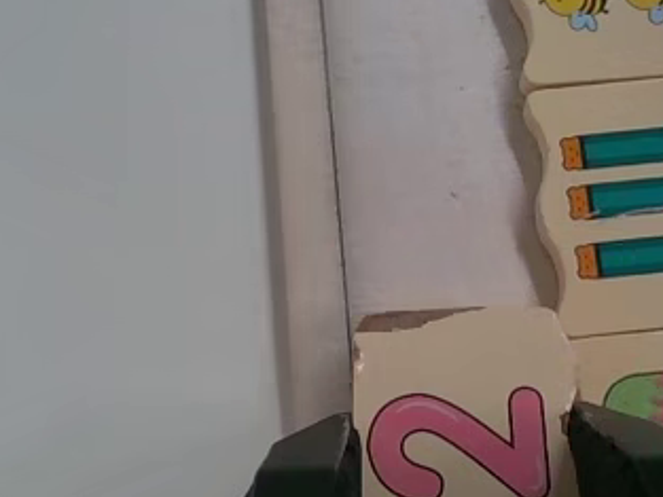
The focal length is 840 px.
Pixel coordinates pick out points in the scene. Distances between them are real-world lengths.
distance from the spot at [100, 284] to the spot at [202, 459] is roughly 3.0cm
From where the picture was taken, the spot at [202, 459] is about 11.6cm away.
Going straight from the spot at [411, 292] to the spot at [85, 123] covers 5.5cm.
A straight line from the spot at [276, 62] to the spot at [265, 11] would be 0.9cm long.
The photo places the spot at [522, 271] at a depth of 11.7cm.
